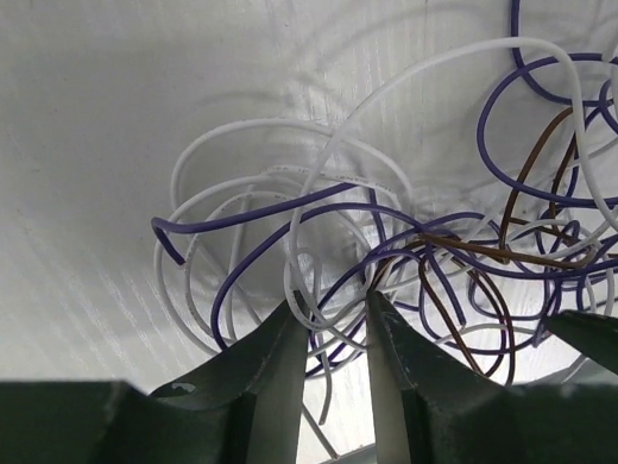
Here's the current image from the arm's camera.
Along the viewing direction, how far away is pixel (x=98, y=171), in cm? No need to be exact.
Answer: About 11 cm
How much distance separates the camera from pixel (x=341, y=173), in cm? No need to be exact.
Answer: About 13 cm
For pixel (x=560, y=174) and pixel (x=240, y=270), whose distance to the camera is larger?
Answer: Pixel (x=560, y=174)
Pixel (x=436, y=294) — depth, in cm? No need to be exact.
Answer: About 17 cm
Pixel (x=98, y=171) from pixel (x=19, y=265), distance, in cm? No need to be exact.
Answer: About 3 cm
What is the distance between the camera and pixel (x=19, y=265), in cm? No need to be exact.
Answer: About 12 cm
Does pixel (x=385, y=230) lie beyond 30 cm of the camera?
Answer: No
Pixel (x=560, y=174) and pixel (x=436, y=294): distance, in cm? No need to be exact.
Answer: About 6 cm
